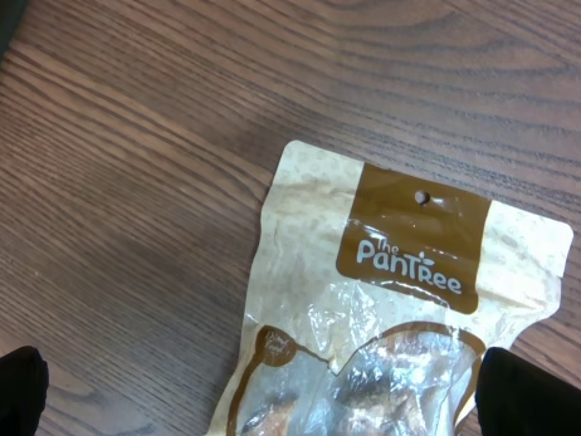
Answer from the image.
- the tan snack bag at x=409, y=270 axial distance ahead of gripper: 9.8 centimetres.
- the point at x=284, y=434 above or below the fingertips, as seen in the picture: Below.
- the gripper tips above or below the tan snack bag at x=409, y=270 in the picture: Below.
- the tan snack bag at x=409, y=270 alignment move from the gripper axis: Right 7.5 centimetres; down 3.4 centimetres.
